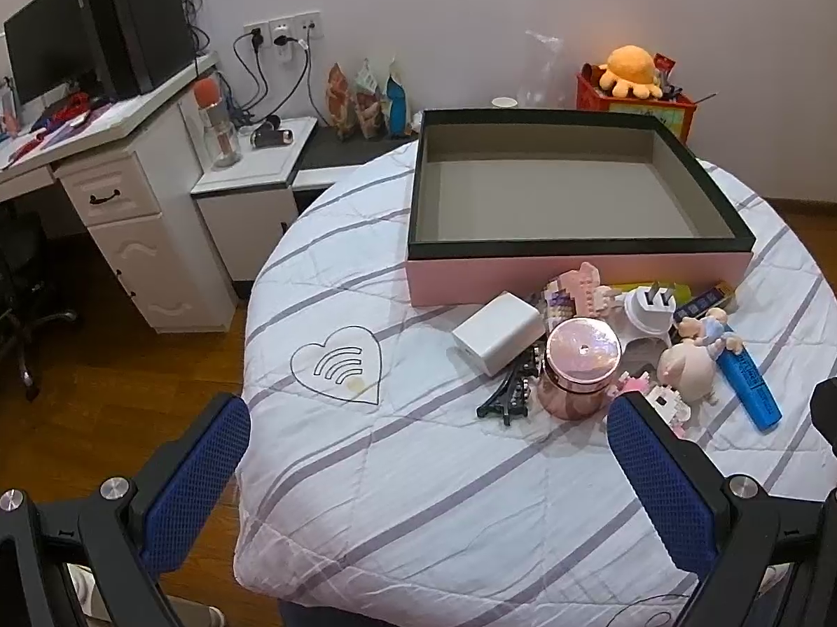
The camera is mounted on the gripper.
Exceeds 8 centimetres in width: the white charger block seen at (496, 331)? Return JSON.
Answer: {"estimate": false}
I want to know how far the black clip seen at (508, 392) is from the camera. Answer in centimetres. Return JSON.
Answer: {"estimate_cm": 25.9}
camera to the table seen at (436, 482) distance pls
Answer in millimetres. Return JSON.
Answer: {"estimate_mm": 226}
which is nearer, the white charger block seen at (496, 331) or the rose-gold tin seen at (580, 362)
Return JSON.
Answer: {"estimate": "rose-gold tin"}
